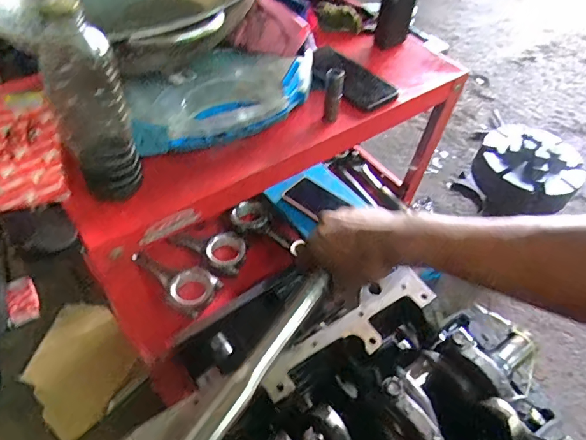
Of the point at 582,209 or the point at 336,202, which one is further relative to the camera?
the point at 582,209

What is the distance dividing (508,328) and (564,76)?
7.086ft

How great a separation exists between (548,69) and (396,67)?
74.22 inches

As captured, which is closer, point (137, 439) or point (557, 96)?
point (137, 439)

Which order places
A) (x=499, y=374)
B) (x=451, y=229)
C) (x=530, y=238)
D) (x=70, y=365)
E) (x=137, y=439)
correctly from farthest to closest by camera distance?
(x=70, y=365)
(x=499, y=374)
(x=137, y=439)
(x=451, y=229)
(x=530, y=238)

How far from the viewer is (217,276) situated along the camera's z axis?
82.8cm

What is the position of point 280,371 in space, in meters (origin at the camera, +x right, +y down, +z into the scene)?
(-0.013, 0.156, 0.451)

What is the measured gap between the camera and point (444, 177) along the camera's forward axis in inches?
64.88

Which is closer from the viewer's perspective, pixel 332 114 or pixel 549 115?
pixel 332 114

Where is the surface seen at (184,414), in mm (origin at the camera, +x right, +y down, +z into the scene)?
(-107, 192, 430)

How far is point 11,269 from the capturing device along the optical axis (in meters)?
1.140

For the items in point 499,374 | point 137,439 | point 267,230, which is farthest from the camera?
point 267,230

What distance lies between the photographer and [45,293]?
3.838 feet

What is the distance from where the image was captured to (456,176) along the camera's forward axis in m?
1.671

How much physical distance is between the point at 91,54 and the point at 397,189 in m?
0.754

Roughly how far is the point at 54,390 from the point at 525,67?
92.15 inches

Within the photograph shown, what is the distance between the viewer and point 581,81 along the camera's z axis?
2138 millimetres

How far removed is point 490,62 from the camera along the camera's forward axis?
214.9 cm

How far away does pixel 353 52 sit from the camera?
787mm

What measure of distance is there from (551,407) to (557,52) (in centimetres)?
195.0

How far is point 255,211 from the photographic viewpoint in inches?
35.22

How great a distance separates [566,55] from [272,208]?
218.6 centimetres

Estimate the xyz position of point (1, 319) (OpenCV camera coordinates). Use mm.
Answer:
(-722, 245, 1080)
